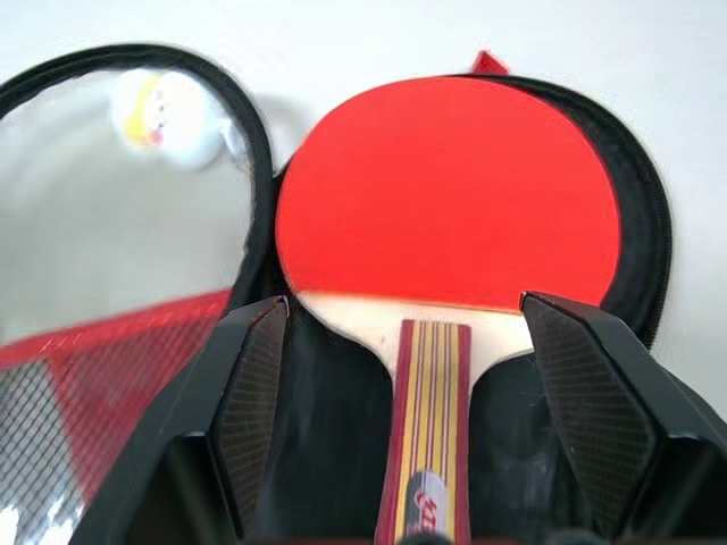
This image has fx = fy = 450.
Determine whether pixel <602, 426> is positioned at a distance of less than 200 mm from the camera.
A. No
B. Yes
B
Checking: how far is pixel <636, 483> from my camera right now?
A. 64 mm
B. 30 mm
A
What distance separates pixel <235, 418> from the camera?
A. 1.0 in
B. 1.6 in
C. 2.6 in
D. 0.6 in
C
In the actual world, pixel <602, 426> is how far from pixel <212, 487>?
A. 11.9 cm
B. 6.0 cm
B
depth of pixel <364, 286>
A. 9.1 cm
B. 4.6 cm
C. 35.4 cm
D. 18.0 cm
D
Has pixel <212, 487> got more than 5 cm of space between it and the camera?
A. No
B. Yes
B
